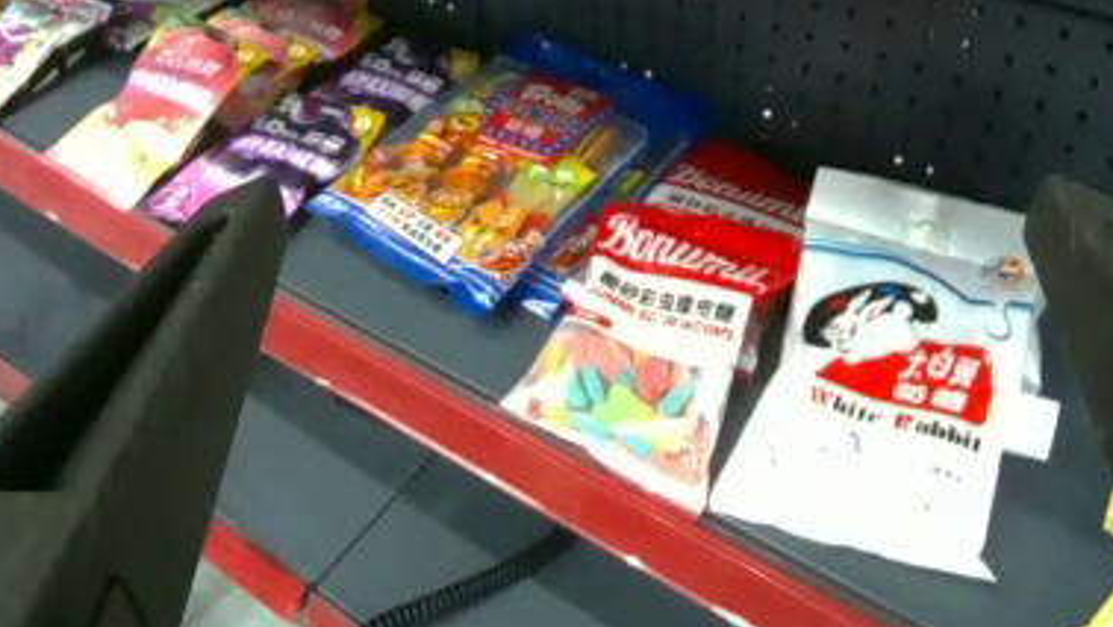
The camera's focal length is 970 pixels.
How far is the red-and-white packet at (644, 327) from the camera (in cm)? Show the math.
Physical span ≈ 11.2 cm
Opposite edges: (565, 290), (733, 369)
Span in pixels = sqrt((733 - 565)^2 + (369 - 290)^2) = 186 px
Distance from the camera = focal length * physical span / span in pixels = 970 * 11.2 / 186 = 58.4 cm
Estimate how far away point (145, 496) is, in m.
0.086
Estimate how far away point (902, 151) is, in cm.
66.0
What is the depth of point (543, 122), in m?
0.688
